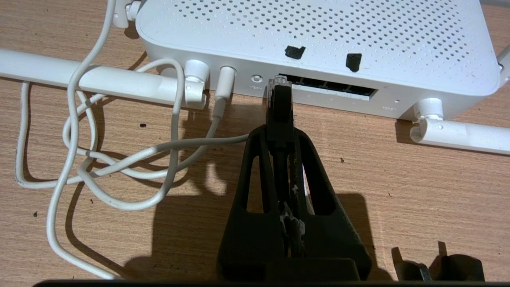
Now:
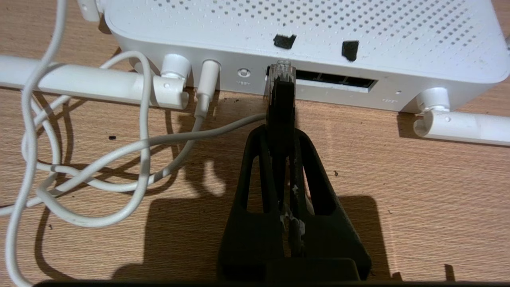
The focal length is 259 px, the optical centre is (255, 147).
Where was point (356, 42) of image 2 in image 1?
[359, 54]
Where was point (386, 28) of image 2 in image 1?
[387, 43]
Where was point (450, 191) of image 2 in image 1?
[440, 193]
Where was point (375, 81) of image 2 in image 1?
[376, 90]
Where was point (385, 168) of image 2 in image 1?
[381, 169]
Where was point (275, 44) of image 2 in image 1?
[287, 54]
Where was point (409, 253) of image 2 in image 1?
[399, 246]
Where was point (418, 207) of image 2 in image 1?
[410, 205]
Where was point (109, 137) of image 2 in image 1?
[134, 131]
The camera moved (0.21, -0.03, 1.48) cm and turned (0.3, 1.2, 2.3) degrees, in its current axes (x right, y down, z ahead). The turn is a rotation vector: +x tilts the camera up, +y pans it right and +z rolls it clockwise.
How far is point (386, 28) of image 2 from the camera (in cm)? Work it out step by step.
In image 1: (387, 43)
Lens distortion: small
Corrected for the turn = (387, 43) rotated by (-0.3, -1.2, -2.3) degrees = (376, 41)
Disparity in y = 41 − 28 = 13 px
Pixels from centre = 41 − 147 = -106 px
Depth = (focal length × move down − pixels from centre × move ahead) / disparity = (259 × (-0.03) − (-106) × 1.48) / 13 = (-7.77 − (-156.88)) / 13 = 149.11 / 13 = 11.5 cm
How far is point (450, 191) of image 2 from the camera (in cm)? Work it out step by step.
In image 1: (440, 193)
Lens distortion: small
Corrected for the turn = (440, 193) rotated by (-0.3, -1.2, -2.3) degrees = (434, 186)
Disparity in x = 434 − 450 = -16 px
Pixels from centre = 434 − 255 = 179 px
Depth = (focal length × move right − pixels from centre × move ahead) / disparity = (259 × 0.21 − 179 × 1.48) / (-16) = (54.39 − 264.92) / (-16) = -210.53 / (-16) = 13.2 cm
